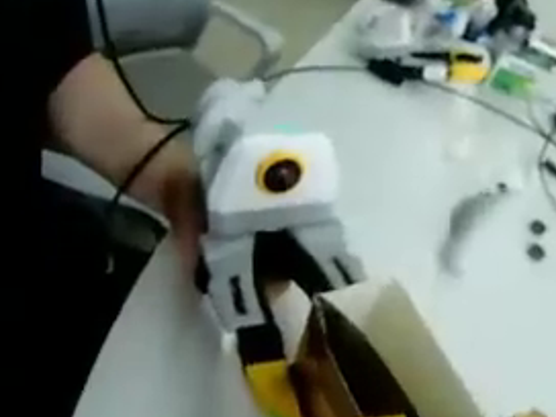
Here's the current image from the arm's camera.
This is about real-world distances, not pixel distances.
measured distance point (522,254) to point (401,156) - 180 millimeters
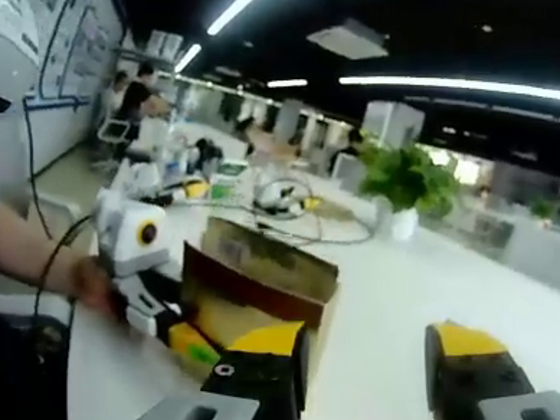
measured distance point (514,320) to point (429,258) - 381 millimeters
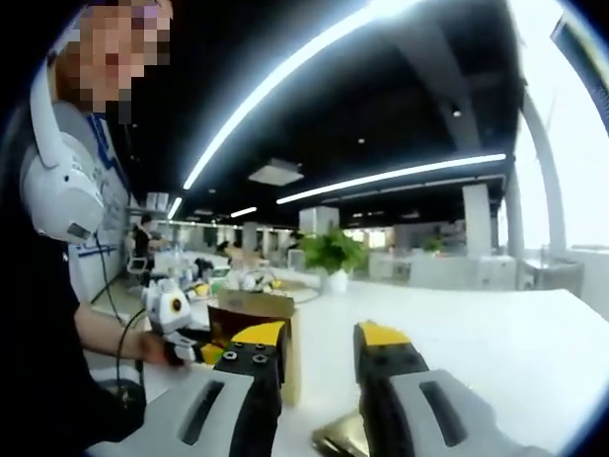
measured distance point (430,109) to point (430,97) - 252 millimeters
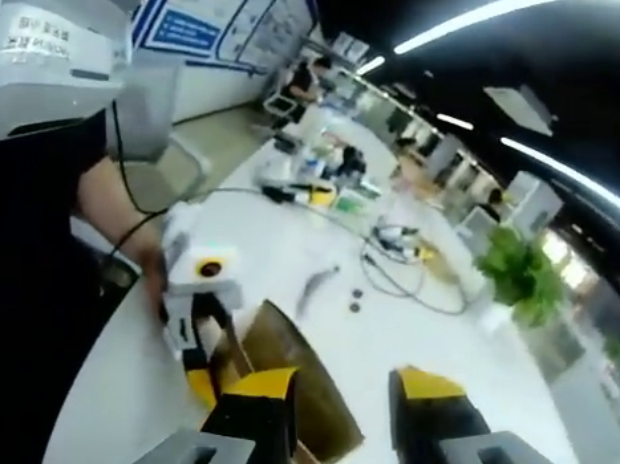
measured distance point (393,126) to point (523,224) - 3388 millimeters
